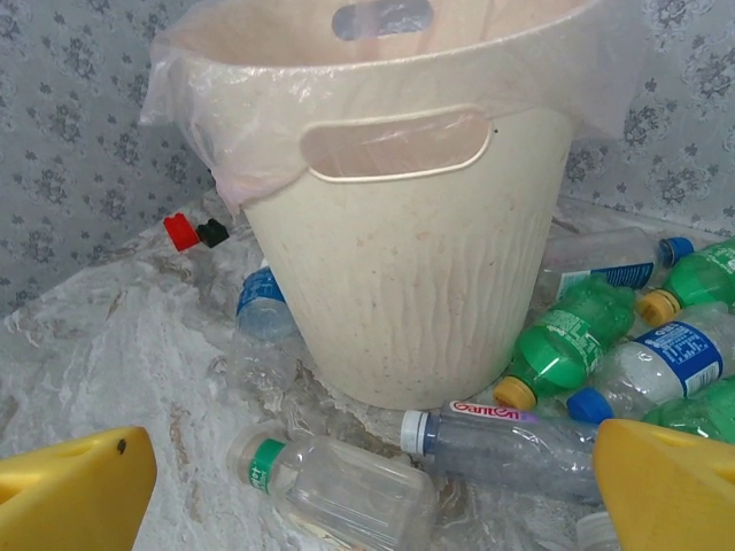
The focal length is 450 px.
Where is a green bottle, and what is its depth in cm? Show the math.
Location: (563, 347)
Endpoints: (536, 321), (592, 370)
Apparent size = sqrt((592 - 536)^2 + (370 - 321)^2) = 74 px
Actual size: about 5.7 cm
Depth = focal length * actual size / apparent size = 450 * 5.7 / 74 = 34.7 cm
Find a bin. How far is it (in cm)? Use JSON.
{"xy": [392, 160], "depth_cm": 21.5}
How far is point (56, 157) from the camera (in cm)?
60.0
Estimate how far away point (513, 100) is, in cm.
20.5
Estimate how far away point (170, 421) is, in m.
0.418
